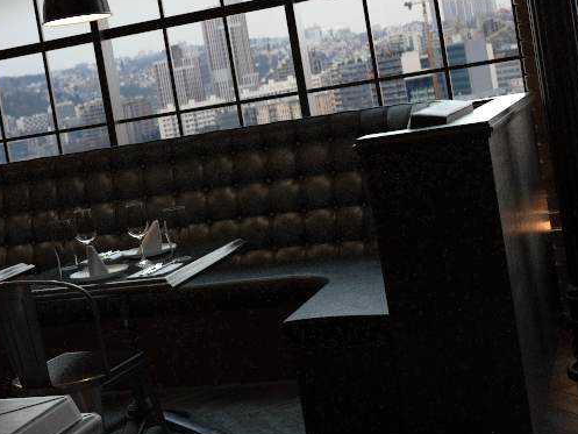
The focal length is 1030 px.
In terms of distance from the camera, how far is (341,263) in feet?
16.1

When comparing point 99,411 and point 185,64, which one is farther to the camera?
point 185,64

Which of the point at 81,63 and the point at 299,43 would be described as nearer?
the point at 299,43

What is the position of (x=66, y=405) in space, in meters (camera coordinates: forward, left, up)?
(0.80, 0.17, -0.14)

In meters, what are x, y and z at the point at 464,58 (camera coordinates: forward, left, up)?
(5.58, -0.95, 0.86)

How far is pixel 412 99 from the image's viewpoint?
18.7 feet

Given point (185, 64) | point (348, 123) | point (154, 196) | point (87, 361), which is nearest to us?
point (87, 361)

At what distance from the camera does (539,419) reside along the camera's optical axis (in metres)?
3.78

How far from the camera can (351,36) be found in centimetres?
574

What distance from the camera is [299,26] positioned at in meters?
5.80

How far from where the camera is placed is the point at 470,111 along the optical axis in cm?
420

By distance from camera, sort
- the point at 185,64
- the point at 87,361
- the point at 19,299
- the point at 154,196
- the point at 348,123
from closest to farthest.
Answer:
the point at 19,299 → the point at 87,361 → the point at 348,123 → the point at 154,196 → the point at 185,64

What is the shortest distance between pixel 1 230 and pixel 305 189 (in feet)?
6.05

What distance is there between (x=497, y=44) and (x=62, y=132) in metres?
2.70

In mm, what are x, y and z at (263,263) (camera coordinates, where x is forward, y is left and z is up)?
(5337, 133, -237)

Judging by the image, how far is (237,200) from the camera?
17.8 feet

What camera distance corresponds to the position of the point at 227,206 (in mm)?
5443

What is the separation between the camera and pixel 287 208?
210 inches

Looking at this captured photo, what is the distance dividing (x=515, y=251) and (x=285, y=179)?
5.95 ft

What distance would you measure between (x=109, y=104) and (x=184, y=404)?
6.93 ft

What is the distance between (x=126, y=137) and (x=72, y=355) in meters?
2.38

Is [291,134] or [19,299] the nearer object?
[19,299]

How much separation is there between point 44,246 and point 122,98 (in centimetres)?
105
